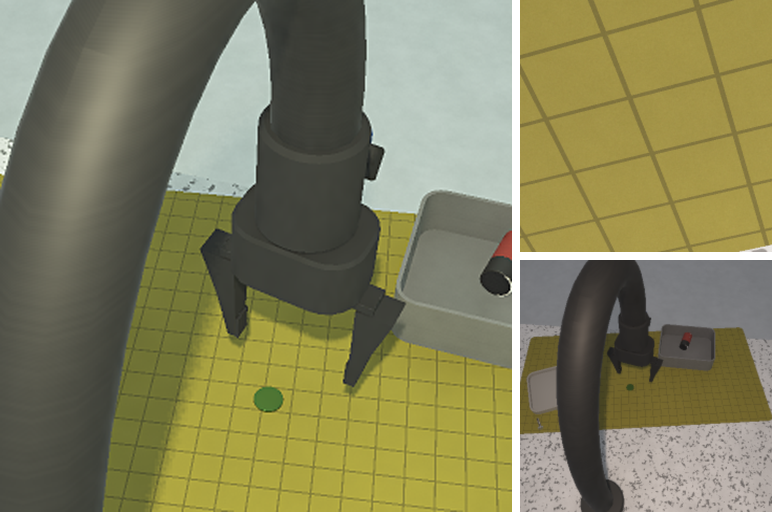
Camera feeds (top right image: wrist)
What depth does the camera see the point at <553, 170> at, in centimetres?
Roughly 21.1 cm.
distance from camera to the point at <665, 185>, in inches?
Somewhere near 8.6 in.
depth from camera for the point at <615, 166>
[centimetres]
21.2 cm.
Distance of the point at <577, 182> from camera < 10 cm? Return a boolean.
false
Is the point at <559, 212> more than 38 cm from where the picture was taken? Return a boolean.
false
